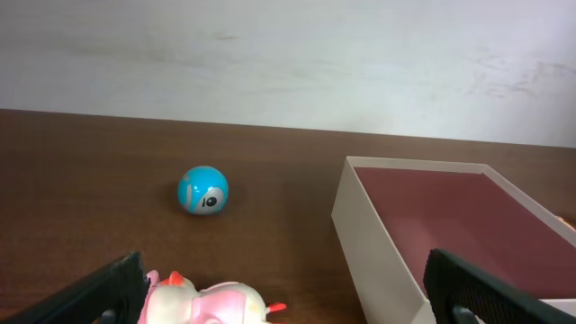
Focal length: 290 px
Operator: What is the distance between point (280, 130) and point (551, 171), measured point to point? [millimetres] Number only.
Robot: 578
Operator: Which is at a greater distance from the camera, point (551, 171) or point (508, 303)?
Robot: point (551, 171)
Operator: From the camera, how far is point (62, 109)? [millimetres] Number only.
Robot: 556
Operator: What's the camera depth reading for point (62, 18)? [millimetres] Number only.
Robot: 480
